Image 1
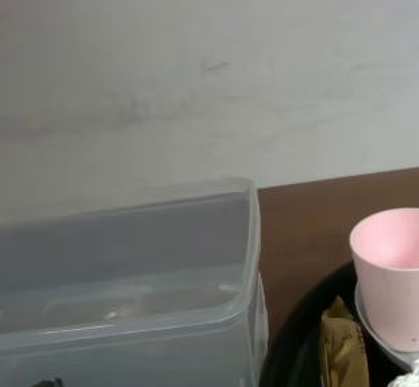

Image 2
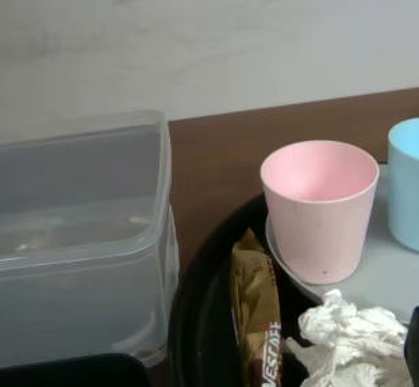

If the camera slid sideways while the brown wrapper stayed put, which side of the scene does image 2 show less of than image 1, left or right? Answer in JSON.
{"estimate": "left"}
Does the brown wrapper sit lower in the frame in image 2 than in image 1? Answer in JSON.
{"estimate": "no"}
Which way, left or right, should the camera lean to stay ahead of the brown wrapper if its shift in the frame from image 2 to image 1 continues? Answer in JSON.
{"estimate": "right"}
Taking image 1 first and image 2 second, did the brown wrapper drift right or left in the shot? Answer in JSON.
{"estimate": "left"}
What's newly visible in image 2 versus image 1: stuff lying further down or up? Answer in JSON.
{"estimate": "down"}
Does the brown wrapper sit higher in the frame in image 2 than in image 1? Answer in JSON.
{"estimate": "yes"}
